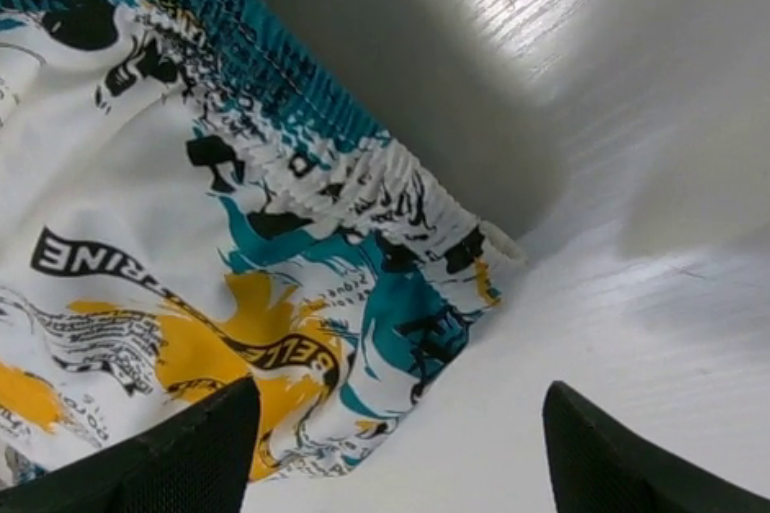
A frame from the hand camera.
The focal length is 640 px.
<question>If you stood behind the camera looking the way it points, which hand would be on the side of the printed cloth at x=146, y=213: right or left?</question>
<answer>left</answer>
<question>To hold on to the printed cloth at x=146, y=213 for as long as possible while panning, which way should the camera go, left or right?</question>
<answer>left</answer>
